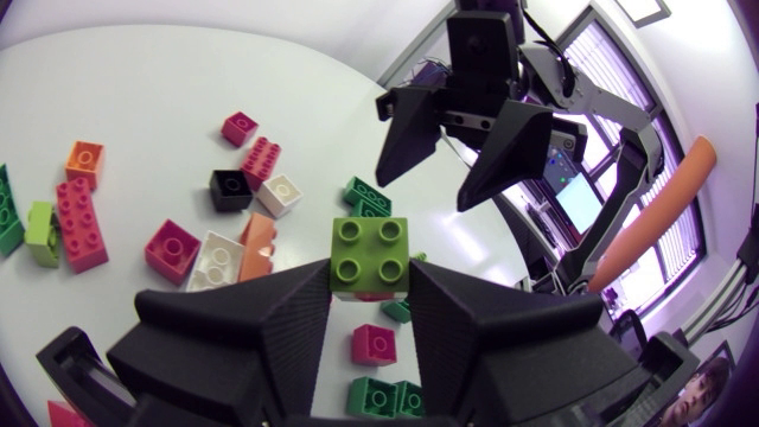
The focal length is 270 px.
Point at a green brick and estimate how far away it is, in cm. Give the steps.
Position in the image: (370, 239)
Endpoints: (331, 259), (408, 259)
Span in the image = 408 - 331 = 77 px
Real span ≈ 3.1 cm
Distance from the camera = focal length * real span / span in the image = 270 * 3.1 / 77 = 10.9 cm
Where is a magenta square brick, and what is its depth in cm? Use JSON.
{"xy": [372, 351], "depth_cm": 19.3}
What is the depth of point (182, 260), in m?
0.15
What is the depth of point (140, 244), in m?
0.14
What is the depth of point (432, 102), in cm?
17.5
